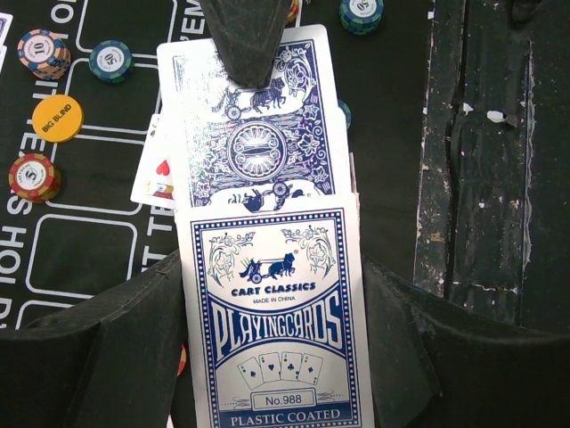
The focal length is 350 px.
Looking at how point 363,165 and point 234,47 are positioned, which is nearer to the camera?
point 234,47

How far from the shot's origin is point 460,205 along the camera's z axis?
1.085 feet

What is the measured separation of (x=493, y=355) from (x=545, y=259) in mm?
342

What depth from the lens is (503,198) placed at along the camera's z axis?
12.95 inches

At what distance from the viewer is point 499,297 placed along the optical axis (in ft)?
1.035

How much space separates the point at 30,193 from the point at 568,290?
0.491m

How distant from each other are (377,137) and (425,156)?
5.1 centimetres

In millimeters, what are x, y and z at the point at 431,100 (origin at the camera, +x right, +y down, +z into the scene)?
(152, -116, 344)

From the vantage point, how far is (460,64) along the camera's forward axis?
35.0 centimetres

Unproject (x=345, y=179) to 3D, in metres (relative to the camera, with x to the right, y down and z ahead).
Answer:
(0.024, -0.013, 0.124)

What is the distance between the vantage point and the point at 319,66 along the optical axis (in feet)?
0.414

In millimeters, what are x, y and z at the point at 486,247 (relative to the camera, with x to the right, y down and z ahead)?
(194, 28, 323)

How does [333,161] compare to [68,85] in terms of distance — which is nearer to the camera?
[333,161]

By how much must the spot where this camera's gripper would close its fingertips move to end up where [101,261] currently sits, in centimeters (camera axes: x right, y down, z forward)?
(-15.8, 2.3, 16.6)

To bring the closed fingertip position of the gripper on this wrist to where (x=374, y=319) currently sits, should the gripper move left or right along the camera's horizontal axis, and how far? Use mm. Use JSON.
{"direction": "right", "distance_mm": 33}

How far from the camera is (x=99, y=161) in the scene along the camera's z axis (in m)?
0.328

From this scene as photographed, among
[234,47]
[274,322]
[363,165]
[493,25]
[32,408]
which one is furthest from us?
[493,25]

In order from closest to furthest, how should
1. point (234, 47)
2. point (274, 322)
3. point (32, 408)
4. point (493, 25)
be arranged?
point (32, 408), point (274, 322), point (234, 47), point (493, 25)

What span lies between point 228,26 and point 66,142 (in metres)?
0.287

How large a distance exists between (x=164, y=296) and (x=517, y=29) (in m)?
0.431

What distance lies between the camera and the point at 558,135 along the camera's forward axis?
33.5 cm

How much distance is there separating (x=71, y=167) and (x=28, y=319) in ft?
0.468

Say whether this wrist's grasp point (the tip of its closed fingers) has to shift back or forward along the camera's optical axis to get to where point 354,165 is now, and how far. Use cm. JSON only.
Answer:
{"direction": "forward", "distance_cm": 17.9}

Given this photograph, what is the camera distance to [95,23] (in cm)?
34.9

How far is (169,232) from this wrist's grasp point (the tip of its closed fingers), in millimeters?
196

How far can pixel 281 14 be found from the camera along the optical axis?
114mm

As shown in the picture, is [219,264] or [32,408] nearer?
[32,408]
